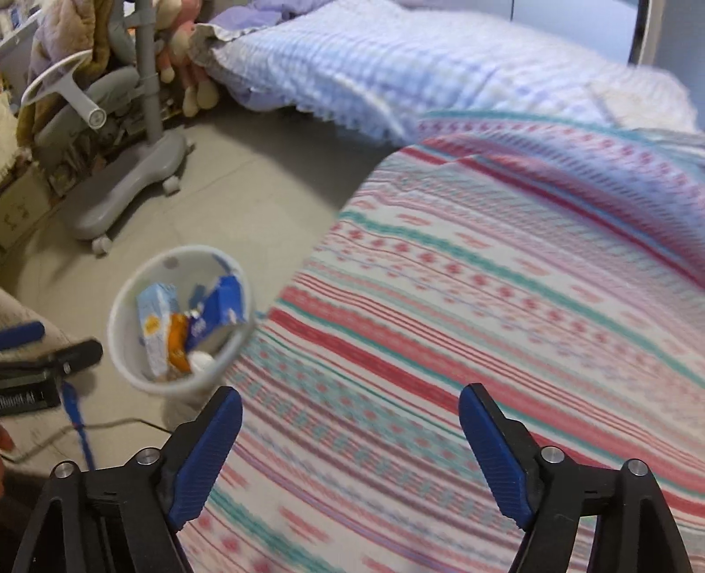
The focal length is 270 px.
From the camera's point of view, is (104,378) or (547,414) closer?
(547,414)

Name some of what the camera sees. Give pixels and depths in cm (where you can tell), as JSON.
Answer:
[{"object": "light blue carton", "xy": [155, 326]}, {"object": "grey wheeled chair", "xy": [123, 194]}, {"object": "pale round trash bin", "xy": [128, 366], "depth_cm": 24.6}, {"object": "dark blue tissue box", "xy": [220, 303], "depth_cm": 26.7}, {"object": "orange wrapper", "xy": [178, 341], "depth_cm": 29.0}, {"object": "striped patterned cover", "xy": [484, 287], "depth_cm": 26.3}]

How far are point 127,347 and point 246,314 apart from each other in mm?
156

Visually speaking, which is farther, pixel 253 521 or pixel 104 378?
pixel 104 378

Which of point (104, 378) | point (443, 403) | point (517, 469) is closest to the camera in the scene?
point (517, 469)

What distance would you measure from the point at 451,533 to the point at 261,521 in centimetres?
13.5

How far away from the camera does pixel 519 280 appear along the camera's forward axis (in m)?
0.264

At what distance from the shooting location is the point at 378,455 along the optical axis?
0.189 metres

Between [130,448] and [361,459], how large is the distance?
0.586 metres

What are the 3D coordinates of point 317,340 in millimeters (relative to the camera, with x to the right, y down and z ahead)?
(-28, 39, 247)

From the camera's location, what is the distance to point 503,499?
6.4 centimetres

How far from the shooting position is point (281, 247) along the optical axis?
732 mm

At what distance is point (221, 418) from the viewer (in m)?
0.086

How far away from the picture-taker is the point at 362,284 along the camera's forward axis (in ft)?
0.915

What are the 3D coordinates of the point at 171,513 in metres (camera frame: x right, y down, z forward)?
(-0.044, 0.054, 0.049)

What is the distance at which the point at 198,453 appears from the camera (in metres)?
0.069

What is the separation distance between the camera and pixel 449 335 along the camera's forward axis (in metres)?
0.239

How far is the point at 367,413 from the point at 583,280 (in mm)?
273
